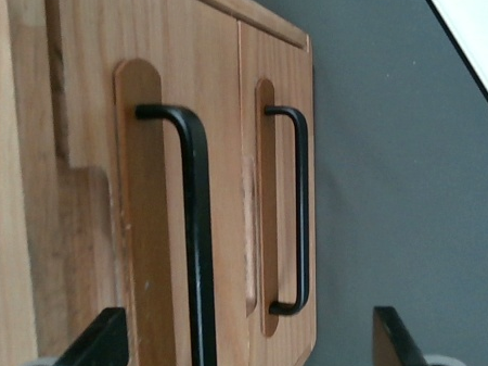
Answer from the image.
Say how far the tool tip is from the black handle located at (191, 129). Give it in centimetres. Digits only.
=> 8.3
